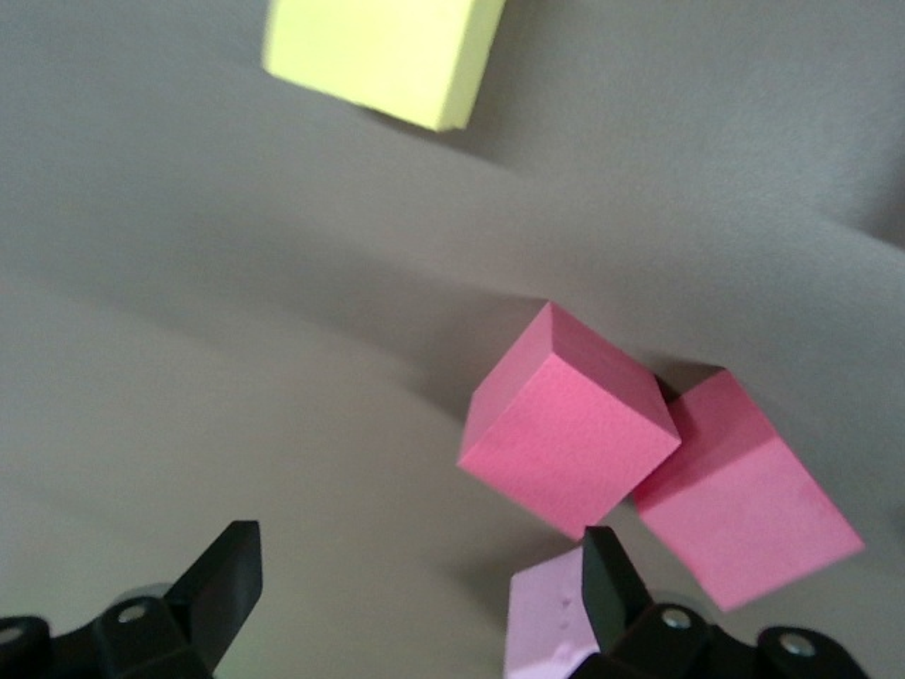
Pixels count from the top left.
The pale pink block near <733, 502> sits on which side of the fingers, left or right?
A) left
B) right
B)
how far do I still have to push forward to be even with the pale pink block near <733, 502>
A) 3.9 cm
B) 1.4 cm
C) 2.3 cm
A)
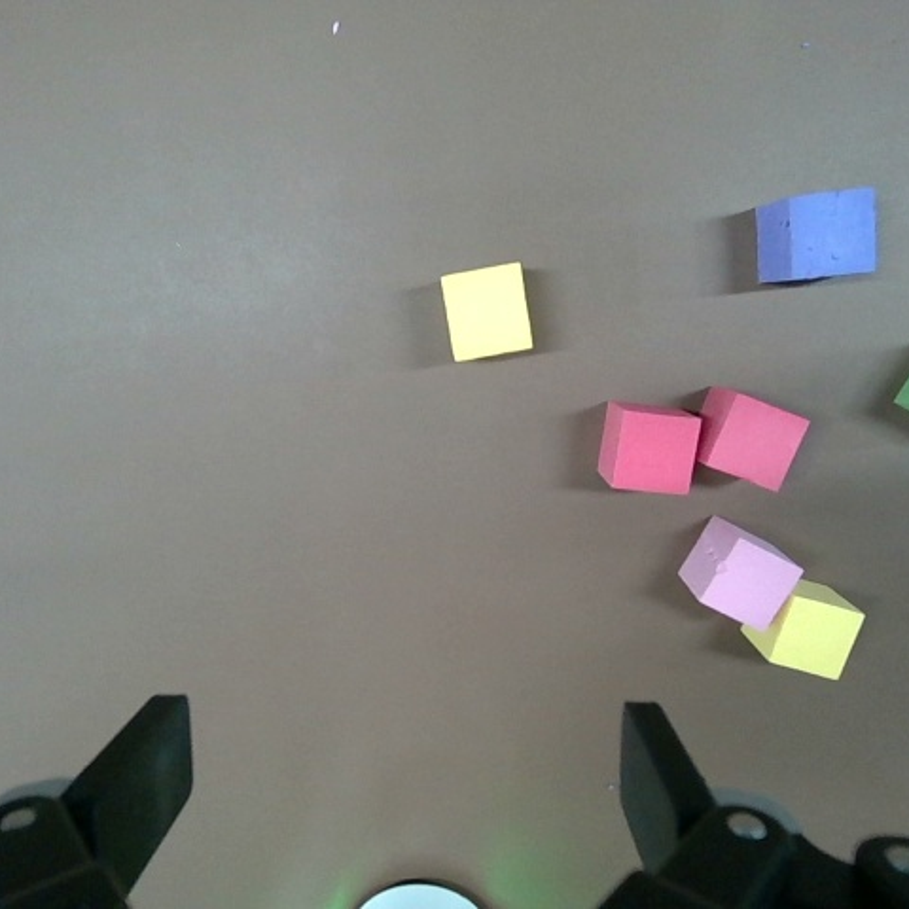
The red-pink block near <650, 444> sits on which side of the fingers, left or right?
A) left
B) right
B)
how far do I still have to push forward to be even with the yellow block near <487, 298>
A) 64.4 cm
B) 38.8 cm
B)
